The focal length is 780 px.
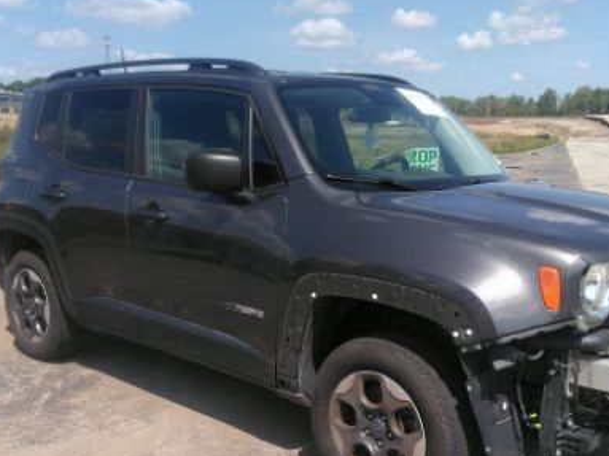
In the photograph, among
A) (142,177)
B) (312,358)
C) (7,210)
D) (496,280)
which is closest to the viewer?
(496,280)

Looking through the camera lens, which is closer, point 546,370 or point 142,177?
point 546,370

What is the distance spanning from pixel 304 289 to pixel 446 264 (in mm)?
735

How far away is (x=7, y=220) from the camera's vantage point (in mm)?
5499

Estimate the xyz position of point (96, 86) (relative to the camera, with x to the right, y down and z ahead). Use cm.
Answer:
(-132, -89, 502)

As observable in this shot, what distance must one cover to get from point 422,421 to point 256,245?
1161 millimetres

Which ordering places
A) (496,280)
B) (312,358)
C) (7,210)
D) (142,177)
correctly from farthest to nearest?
1. (7,210)
2. (142,177)
3. (312,358)
4. (496,280)

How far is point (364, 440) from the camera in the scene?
3472 millimetres

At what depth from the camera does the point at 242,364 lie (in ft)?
13.0

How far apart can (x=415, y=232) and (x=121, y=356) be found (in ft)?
10.3

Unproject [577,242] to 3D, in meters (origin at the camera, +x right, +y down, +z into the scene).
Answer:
(1.09, 0.06, 3.14)

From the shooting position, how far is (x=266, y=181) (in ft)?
12.6

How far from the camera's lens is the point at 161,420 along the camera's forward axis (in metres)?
4.50

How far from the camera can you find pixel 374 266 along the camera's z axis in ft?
10.9

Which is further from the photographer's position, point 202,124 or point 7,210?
point 7,210

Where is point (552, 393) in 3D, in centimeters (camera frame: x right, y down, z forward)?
(100, 67, 313)

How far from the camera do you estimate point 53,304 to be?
5287 mm

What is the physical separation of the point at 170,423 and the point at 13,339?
2238 millimetres

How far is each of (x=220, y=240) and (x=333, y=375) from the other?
3.02ft

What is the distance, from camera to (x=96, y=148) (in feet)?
16.0

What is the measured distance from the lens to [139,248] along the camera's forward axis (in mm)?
4431

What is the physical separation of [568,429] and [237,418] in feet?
6.68

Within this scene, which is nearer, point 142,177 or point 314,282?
point 314,282
